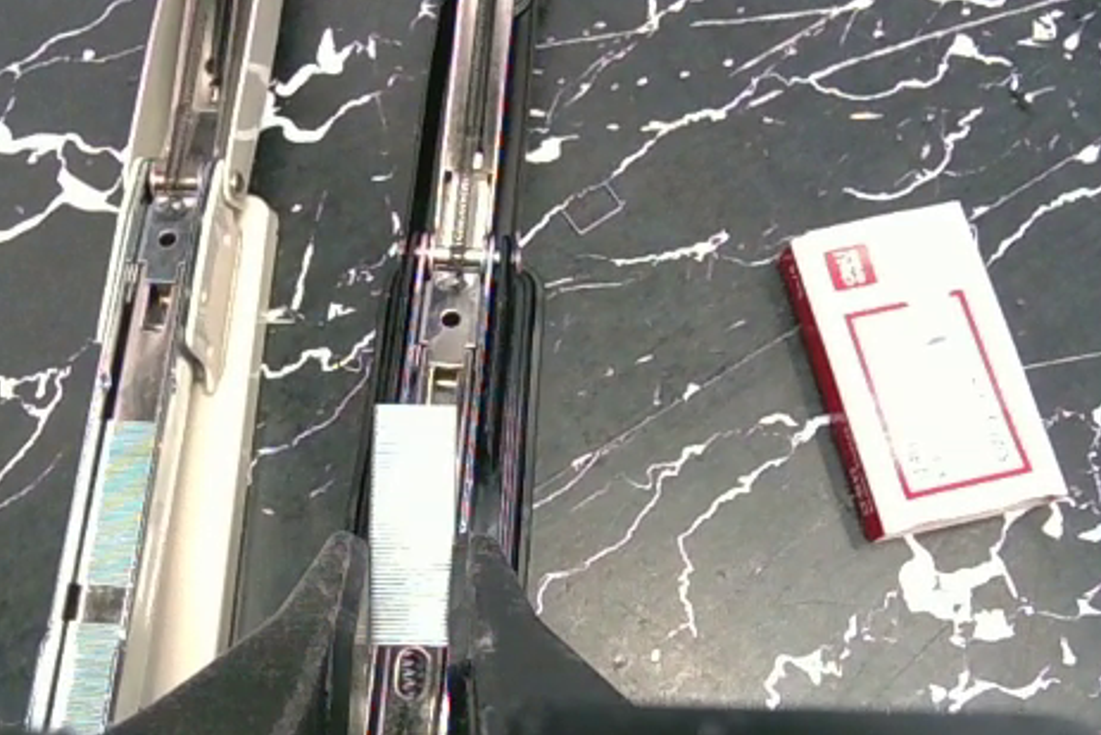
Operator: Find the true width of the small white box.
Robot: Around 0.041 metres
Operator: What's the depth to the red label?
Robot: Around 0.226 metres
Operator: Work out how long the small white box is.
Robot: Around 0.068 metres
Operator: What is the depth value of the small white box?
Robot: Around 0.212 metres
